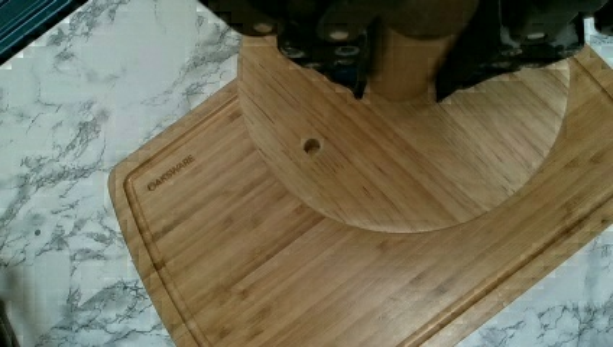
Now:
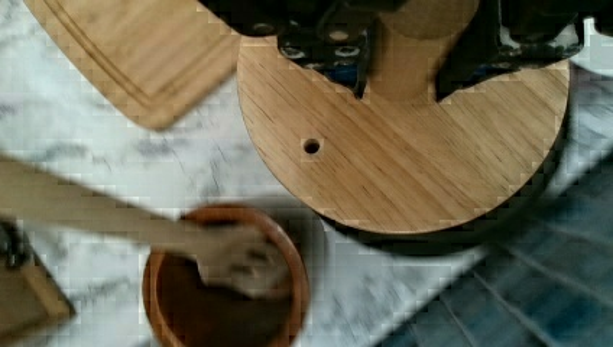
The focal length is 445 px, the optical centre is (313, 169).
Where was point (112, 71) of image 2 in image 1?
out of view
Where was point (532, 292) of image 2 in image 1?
out of view
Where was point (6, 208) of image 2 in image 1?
out of view
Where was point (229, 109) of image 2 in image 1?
out of view
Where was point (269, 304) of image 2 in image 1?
out of view
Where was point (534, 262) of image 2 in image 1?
out of view
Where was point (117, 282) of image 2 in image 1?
out of view
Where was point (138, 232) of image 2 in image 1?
out of view
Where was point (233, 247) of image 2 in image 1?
out of view
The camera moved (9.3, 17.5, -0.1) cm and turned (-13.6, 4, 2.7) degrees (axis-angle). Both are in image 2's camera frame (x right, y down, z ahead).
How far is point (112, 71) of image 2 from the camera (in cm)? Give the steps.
In image 1: out of view, so can't triangulate
Depth by eye: about 38.1 cm
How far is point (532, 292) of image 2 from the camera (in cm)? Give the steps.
In image 1: out of view, so can't triangulate
Depth by eye: about 28.3 cm
